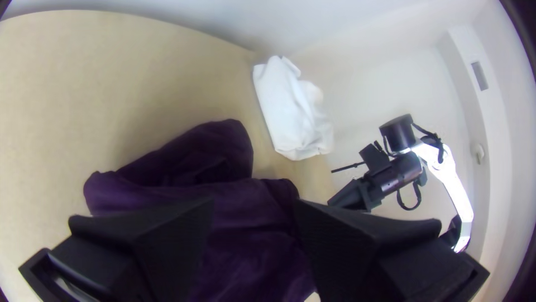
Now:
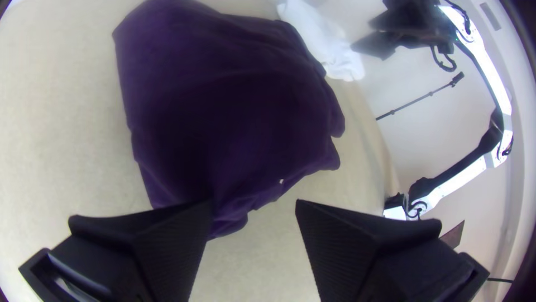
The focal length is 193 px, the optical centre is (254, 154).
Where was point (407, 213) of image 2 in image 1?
hidden
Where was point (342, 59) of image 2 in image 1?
[313, 137]
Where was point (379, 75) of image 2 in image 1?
[349, 121]
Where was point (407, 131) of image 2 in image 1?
hidden
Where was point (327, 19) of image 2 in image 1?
[307, 83]
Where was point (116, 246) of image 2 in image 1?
on the gripper
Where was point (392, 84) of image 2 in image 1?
[360, 132]
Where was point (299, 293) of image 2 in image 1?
out of view
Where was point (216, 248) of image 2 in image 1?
out of view
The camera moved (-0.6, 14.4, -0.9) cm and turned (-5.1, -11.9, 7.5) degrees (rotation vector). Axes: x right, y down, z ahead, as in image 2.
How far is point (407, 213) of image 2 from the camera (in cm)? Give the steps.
Same point in image 1: hidden, so can't triangulate
Estimated depth ≈ 35.2 cm
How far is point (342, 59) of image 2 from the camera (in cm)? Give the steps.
Same point in image 1: (313, 137)
Lens distortion: too large to triangulate
Estimated depth ≈ 42.2 cm
